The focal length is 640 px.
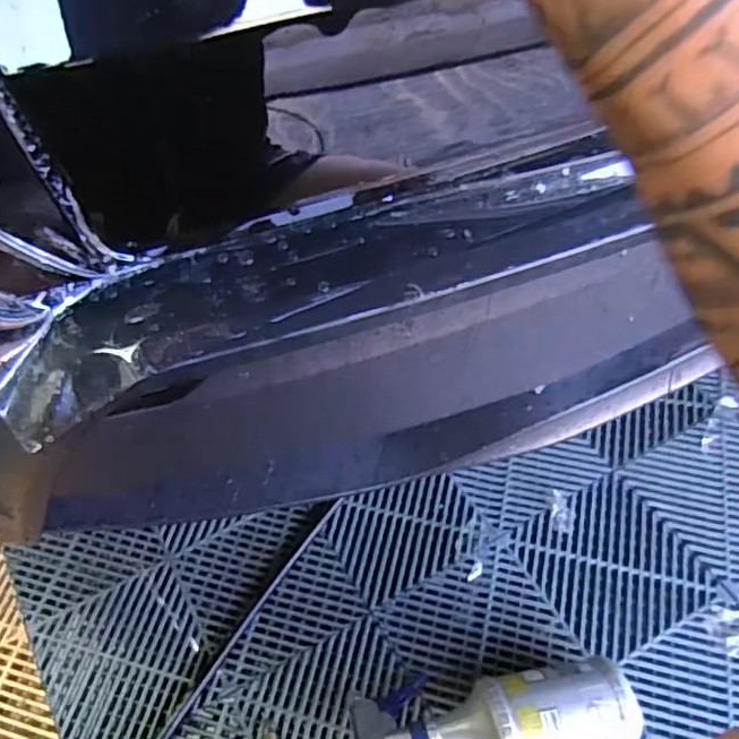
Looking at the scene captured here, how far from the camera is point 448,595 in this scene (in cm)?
79.4

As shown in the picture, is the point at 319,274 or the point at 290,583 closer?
the point at 319,274

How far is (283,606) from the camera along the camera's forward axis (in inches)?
30.78

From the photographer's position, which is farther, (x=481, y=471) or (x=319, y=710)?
(x=481, y=471)

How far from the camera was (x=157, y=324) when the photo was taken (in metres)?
0.289

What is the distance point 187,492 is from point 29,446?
0.267 metres

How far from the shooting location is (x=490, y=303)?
37.4 centimetres

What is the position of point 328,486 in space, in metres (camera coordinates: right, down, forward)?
(-0.038, 0.104, 0.549)

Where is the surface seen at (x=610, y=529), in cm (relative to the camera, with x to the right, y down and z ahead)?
(31.2, 21.4, 85.3)

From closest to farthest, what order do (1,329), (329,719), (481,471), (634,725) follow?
(1,329) → (634,725) → (329,719) → (481,471)

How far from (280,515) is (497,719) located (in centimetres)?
37.4

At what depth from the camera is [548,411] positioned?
51.6 cm

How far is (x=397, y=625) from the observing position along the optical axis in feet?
2.533

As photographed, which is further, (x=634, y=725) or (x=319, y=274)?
(x=634, y=725)

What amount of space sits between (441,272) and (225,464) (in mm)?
313

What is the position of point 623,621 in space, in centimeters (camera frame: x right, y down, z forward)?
(30.8, 31.3, 78.7)

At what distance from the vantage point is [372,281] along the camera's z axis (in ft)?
0.994

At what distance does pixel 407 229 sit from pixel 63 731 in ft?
2.358

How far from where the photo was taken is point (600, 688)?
0.652 m

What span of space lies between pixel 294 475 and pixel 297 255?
0.285 metres

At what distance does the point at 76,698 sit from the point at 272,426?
464 millimetres

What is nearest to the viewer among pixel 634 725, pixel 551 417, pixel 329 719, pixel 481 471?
pixel 551 417

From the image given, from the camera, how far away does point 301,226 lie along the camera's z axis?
0.315m
